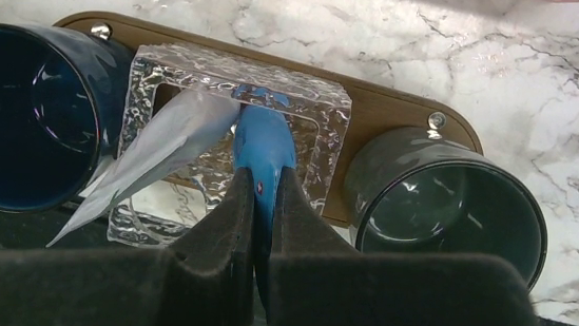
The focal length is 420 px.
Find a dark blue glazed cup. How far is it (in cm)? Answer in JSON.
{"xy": [38, 91], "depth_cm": 25.8}
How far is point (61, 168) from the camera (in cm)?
23.7
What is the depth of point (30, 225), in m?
0.323
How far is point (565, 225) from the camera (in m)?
0.312
